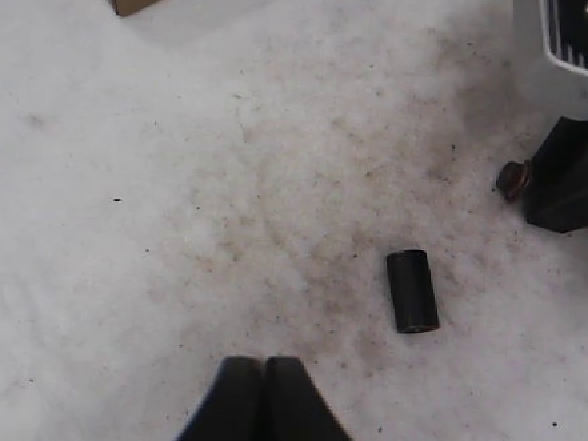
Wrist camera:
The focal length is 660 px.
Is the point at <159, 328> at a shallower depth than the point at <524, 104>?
yes
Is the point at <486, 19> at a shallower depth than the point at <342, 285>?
no
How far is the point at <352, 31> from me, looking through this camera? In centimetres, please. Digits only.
33.6
